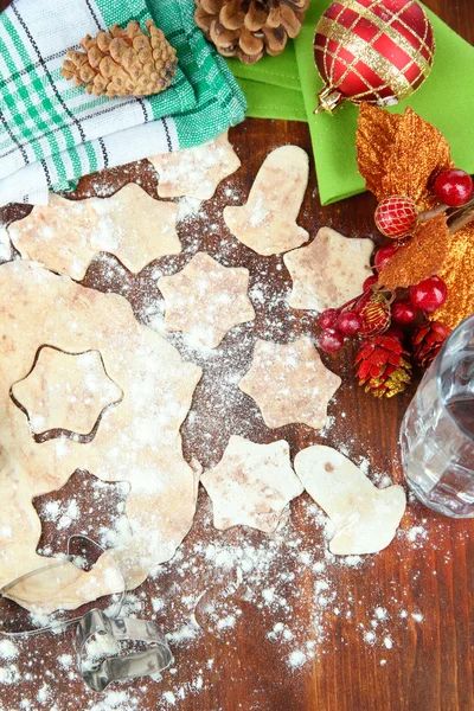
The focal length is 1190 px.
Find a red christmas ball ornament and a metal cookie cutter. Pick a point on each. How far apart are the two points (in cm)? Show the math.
Red christmas ball ornament: at (396, 216), depth: about 68.5 cm
Metal cookie cutter: at (126, 661), depth: about 70.5 cm
Offset across the image: about 30.5 cm
Depth offset = 70.5 - 68.5 = 2.0 cm
Straight-line distance = sqrt(offset across the image^2 + depth offset^2) = sqrt(30.5^2 + 2.0^2) = 30.6 cm
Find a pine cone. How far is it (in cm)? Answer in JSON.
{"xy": [122, 62], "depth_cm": 71.5}
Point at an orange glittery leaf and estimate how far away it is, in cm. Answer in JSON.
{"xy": [415, 160], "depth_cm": 70.0}
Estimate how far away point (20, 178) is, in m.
0.752
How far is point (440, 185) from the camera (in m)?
0.699
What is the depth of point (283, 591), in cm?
73.0
